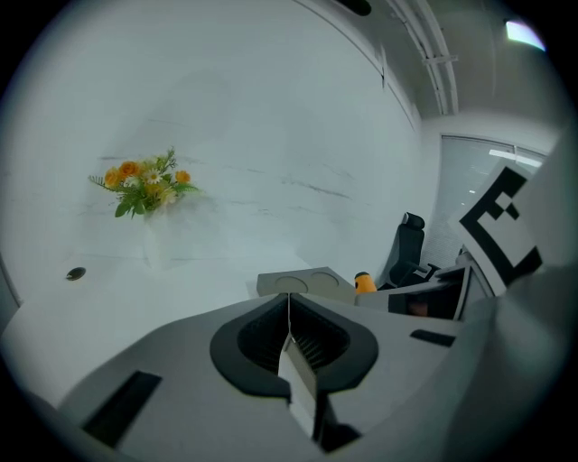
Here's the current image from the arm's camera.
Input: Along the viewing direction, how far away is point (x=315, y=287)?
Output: 12.1 in
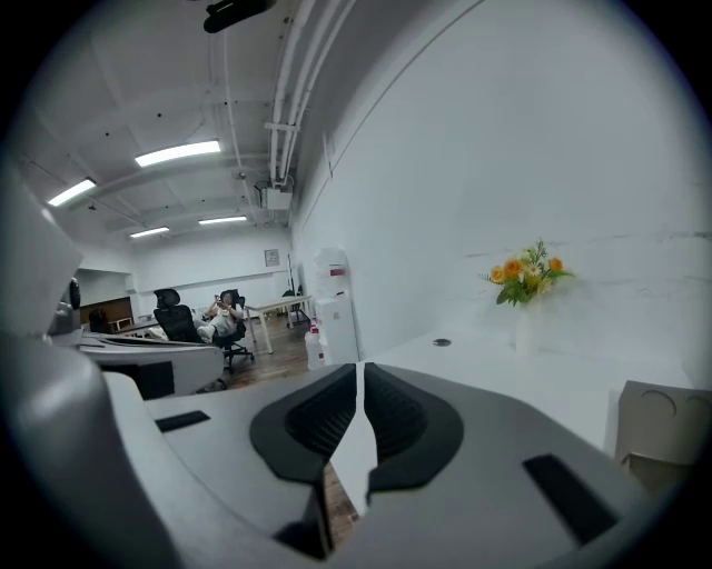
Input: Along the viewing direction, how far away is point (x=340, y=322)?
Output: 57.4 in
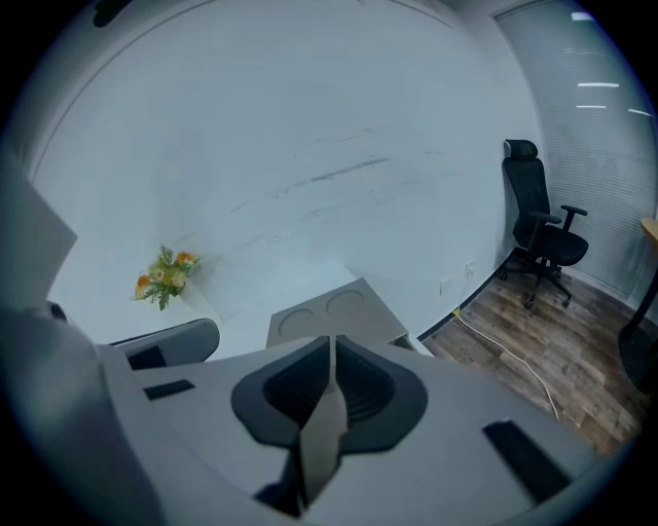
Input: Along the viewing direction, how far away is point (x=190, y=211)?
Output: 13.8 in
